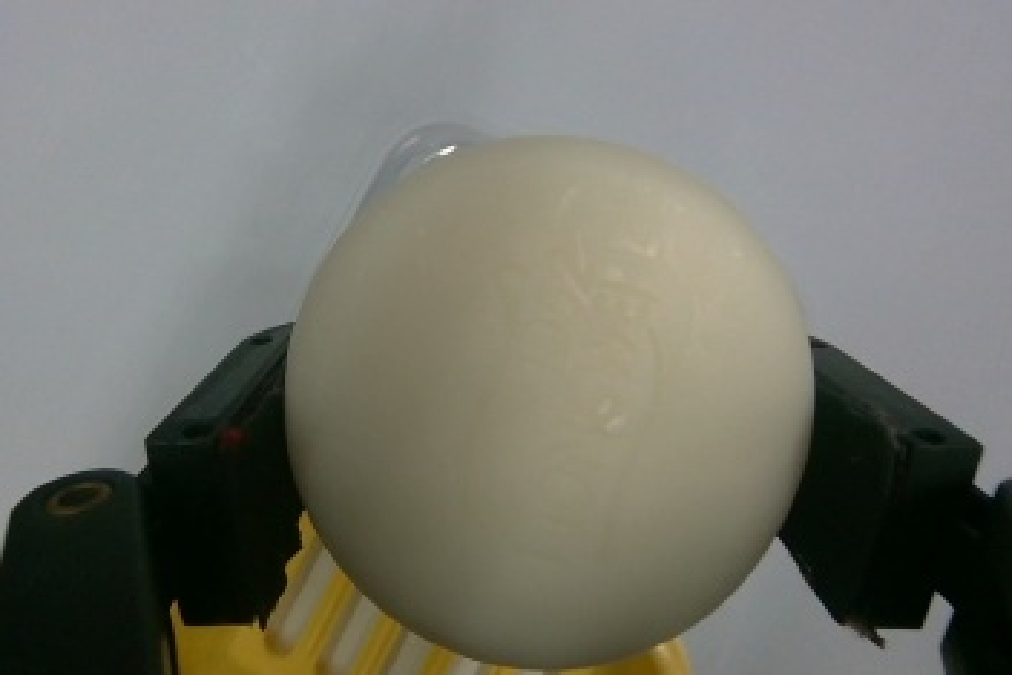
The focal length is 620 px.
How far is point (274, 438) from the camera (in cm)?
7.9
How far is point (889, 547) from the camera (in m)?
0.069
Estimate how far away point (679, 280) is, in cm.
6.9
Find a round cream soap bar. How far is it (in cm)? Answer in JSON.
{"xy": [550, 386], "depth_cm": 6.8}
